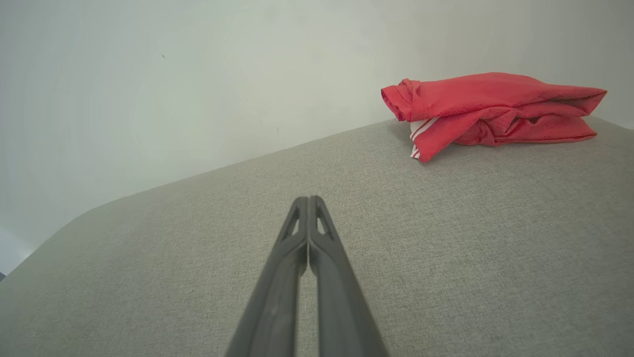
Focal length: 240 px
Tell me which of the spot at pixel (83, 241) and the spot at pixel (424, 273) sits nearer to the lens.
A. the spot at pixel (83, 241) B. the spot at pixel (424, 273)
B

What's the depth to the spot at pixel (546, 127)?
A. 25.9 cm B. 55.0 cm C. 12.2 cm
A

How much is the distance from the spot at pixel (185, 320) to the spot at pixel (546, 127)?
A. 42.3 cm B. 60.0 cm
A

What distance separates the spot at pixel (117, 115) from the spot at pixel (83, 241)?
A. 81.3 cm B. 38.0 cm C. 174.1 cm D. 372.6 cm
B

